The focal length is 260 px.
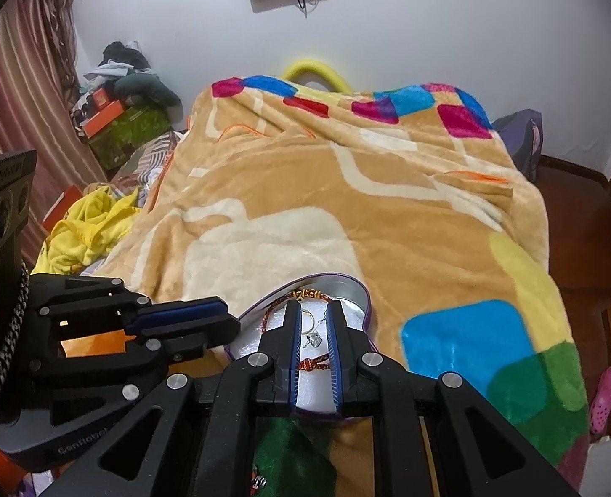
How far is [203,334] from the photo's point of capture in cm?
11.4

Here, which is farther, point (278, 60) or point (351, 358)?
point (278, 60)

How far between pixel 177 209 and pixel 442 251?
0.306 m

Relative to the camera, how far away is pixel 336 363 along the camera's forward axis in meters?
0.080

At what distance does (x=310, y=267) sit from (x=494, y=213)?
251mm

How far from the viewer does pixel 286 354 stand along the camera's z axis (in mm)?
84

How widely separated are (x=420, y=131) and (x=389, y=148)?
0.385 feet

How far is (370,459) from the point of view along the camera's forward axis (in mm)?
109

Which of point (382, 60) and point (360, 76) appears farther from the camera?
point (360, 76)

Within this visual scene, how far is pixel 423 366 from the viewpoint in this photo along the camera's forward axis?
0.147 m

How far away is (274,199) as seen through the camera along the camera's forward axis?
27.3 centimetres

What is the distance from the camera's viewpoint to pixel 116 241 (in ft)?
1.567

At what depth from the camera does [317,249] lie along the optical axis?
23.5cm

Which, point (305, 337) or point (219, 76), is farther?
point (219, 76)

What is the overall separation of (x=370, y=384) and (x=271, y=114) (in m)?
0.544

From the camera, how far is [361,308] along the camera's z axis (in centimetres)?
16.6

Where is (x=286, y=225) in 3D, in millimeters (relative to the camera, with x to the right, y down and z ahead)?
(-19, -23, 256)

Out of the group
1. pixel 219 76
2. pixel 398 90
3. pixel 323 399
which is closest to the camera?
pixel 323 399

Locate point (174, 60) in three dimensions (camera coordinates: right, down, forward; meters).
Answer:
(-0.816, -1.150, 1.138)

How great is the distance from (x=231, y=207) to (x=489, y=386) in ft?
0.972

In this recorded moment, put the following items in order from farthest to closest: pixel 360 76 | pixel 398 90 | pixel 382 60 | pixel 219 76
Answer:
pixel 219 76 → pixel 360 76 → pixel 382 60 → pixel 398 90

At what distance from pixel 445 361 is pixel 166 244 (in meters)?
0.295

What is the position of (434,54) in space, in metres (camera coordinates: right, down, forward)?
(0.600, -0.907, 0.851)
